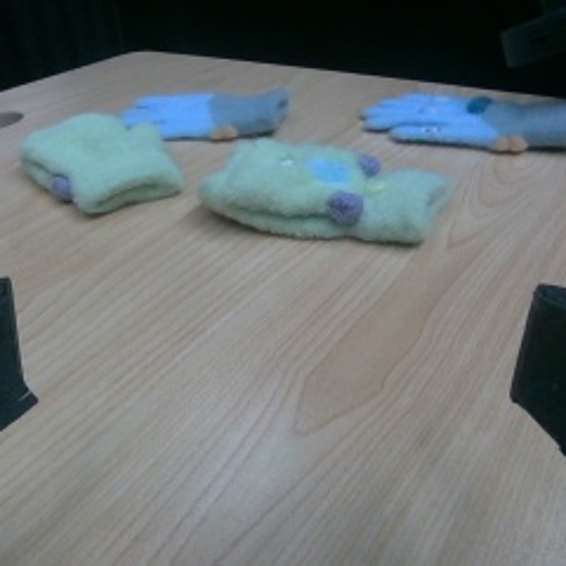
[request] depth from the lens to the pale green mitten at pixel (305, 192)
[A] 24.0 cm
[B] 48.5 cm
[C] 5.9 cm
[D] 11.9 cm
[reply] [A]
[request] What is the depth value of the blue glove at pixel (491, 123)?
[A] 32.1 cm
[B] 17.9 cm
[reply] [A]
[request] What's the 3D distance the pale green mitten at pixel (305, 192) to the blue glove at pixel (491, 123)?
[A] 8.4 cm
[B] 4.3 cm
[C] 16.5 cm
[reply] [C]
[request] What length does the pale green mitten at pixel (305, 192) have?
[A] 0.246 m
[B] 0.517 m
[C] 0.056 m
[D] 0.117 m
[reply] [D]
